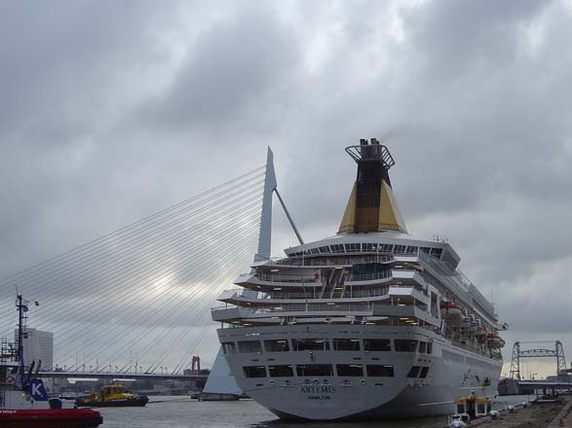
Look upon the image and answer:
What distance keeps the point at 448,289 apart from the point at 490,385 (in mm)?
21762

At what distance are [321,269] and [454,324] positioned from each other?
13.5 meters

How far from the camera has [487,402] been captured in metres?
48.3

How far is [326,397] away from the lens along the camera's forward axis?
40.8m

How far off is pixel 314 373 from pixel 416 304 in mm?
8060

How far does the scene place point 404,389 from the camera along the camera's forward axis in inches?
1629

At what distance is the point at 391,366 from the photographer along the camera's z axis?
134 ft

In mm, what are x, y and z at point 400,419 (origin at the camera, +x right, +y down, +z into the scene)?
(6444, 11551, 43894)

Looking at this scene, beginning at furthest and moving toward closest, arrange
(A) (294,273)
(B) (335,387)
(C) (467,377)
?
1. (C) (467,377)
2. (A) (294,273)
3. (B) (335,387)

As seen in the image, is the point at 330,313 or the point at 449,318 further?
the point at 449,318

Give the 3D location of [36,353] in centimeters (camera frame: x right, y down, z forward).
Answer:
(-1645, 922, 5170)

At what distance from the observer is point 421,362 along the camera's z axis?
42.7 m

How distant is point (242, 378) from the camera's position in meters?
43.6

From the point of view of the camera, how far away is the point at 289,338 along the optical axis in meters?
41.2

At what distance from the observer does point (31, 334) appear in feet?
166

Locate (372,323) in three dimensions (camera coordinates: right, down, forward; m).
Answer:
(4.73, 5.98, 42.69)

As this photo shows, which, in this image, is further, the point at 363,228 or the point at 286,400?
the point at 363,228

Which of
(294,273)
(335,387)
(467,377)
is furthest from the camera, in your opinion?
(467,377)

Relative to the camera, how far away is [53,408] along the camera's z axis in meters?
45.9

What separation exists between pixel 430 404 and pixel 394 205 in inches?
889

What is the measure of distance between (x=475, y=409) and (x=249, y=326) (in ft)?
46.0

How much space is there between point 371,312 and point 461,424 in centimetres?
933

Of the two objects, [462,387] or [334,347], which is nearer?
[334,347]
